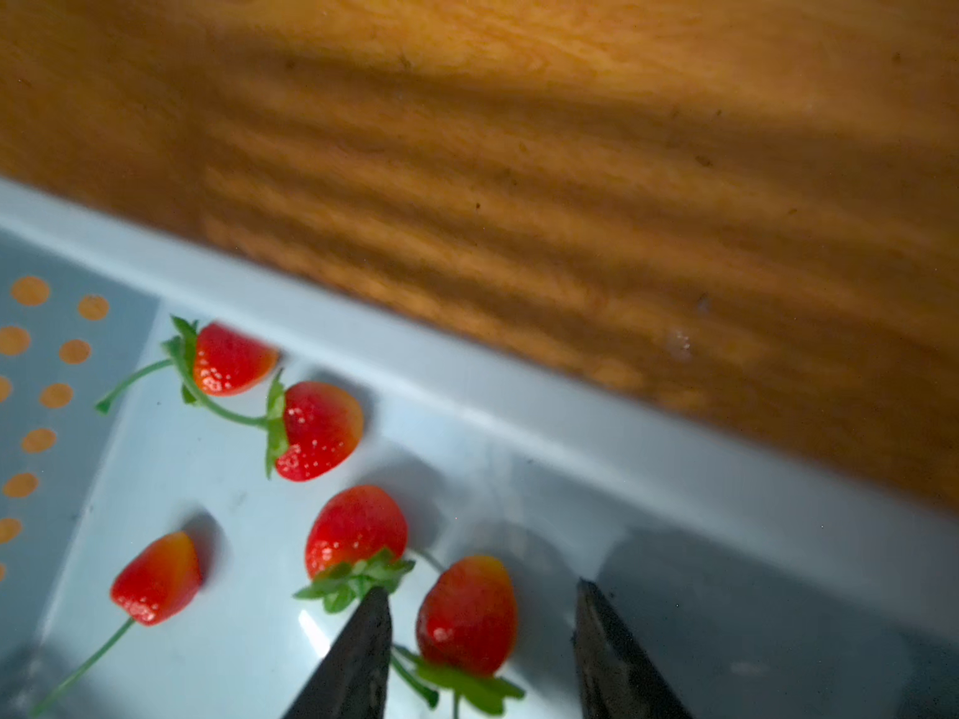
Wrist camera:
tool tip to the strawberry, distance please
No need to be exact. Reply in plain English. That's about 4 millimetres.
